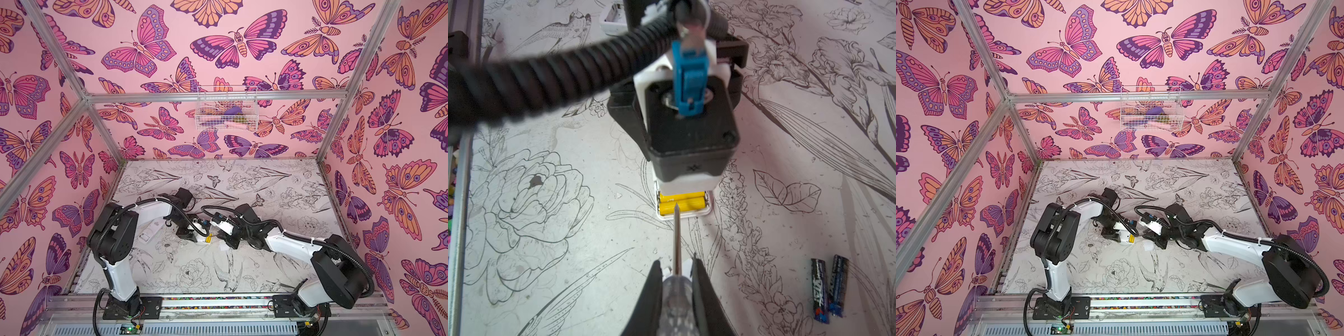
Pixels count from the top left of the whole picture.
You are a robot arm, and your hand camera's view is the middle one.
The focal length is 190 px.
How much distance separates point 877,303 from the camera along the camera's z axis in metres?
0.152

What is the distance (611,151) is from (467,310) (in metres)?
0.180

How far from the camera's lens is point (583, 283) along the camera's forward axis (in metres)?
0.173

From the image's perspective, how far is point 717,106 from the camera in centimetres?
8.2

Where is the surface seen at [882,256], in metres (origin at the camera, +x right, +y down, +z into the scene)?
(0.185, 0.072, 0.163)

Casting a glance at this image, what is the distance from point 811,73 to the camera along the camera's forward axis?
0.780 ft

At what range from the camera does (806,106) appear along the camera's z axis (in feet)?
0.728

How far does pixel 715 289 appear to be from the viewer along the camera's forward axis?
0.537ft

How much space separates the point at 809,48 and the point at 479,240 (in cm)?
44.4

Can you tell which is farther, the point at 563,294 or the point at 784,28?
the point at 784,28

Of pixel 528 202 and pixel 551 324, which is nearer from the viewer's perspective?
pixel 551 324

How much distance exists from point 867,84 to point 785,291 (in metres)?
0.253

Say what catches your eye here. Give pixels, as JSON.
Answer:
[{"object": "screwdriver", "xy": [677, 232]}]

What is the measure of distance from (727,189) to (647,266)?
0.101 metres

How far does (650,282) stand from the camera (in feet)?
0.241

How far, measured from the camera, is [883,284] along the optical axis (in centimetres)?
15.6

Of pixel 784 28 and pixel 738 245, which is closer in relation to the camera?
pixel 738 245

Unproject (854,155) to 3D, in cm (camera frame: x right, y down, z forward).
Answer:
(19.5, -1.3, 19.6)
